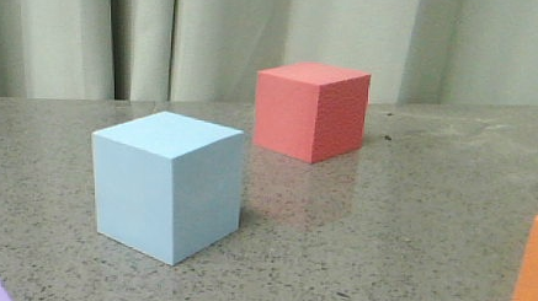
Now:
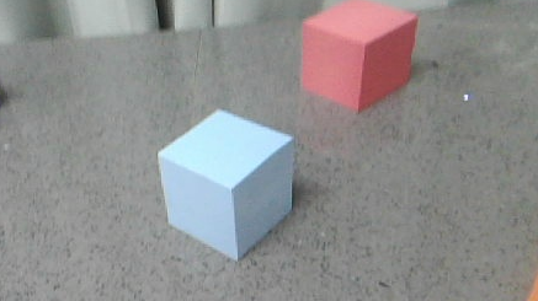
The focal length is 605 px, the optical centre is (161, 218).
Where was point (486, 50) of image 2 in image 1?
[437, 132]
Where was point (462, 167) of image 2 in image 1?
[422, 207]
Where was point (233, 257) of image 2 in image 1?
[167, 261]
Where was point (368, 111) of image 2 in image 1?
[321, 163]
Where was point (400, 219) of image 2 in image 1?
[359, 242]
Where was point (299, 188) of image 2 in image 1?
[248, 213]
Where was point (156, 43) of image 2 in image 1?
[109, 106]
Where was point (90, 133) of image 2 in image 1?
[24, 160]
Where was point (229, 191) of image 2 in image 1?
[169, 162]
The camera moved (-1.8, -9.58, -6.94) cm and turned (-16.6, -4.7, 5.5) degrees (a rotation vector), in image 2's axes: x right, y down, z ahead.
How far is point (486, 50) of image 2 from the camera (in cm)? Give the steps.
In image 1: (437, 132)
Lens distortion: small
Without the rotation = (437, 132) rotated by (16.6, 4.7, -5.5) degrees = (511, -103)
Parallax in y = -103 − 50 = -153 px
Pixels from centre = -103 − 218 = -321 px
Depth = (focal length × move down − pixels from centre × move ahead) ÷ parallax = (605 × (-9.58) − (-321) × (-6.94)) ÷ (-153) = (-5795.9 − 2227.74) ÷ (-153) = -8023.64 ÷ (-153) = 52.4 cm
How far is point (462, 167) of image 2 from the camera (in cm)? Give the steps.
In image 1: (422, 207)
Lens distortion: small
Without the rotation = (422, 207) rotated by (16.6, 4.7, -5.5) degrees = (489, -9)
Parallax in y = -9 − 167 = -176 px
Pixels from centre = -9 − 218 = -227 px
Depth = (focal length × move down − pixels from centre × move ahead) ÷ parallax = (605 × (-9.58) − (-227) × (-6.94)) ÷ (-176) = (-5795.9 − 1575.38) ÷ (-176) = -7371.28 ÷ (-176) = 41.9 cm
